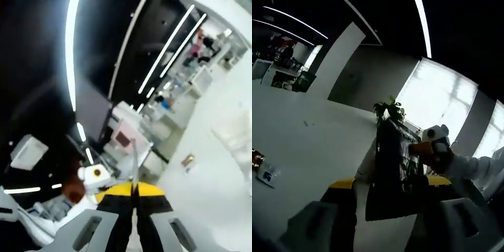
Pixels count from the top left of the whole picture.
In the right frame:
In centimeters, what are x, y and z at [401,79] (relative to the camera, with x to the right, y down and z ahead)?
(58.9, -120.4, 267.5)

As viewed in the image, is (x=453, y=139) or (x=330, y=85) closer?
(x=453, y=139)

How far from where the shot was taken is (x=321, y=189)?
0.223 m

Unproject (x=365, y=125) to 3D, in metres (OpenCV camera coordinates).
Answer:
(-0.111, -0.007, 0.988)

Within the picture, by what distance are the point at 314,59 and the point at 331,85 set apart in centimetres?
100.1

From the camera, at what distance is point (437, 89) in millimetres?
2324

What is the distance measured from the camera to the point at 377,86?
292.7cm

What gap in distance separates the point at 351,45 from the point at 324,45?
0.835 m

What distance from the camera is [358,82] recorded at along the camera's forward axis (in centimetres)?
318.4

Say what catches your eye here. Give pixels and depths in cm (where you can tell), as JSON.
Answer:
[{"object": "white table", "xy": [298, 131], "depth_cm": 37.5}, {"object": "potted plant", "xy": [389, 109]}]

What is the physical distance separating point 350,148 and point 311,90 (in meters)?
2.629

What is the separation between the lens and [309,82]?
1.666 metres

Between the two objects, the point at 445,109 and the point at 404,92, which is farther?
the point at 404,92

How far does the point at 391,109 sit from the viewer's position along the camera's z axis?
1176 millimetres

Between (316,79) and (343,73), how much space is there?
1.382 meters

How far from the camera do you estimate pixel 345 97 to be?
3.345 metres

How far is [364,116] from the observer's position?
134.4cm

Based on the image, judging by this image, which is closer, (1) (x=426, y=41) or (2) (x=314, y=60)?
(1) (x=426, y=41)
